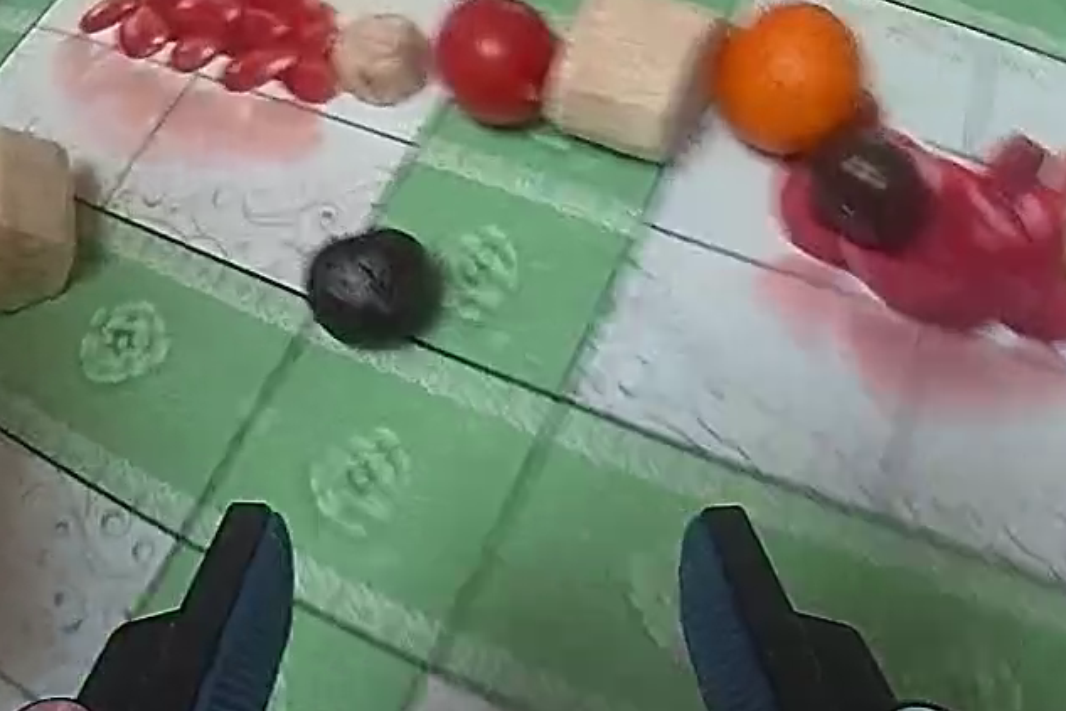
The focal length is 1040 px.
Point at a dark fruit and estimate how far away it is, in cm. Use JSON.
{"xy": [374, 288], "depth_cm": 20.8}
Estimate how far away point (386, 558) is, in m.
0.193
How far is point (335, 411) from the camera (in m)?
0.211
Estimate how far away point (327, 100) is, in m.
0.258
